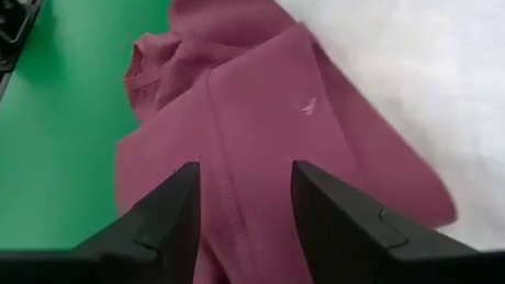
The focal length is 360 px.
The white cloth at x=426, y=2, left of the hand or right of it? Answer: right
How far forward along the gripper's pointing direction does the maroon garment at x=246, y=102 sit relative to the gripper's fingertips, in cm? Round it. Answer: about 5 cm
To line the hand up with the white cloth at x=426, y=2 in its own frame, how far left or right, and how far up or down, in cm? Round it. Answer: right by 10 cm; up by 5 cm
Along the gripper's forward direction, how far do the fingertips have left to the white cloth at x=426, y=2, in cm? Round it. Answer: about 9 cm
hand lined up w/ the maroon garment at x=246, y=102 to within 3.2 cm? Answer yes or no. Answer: yes
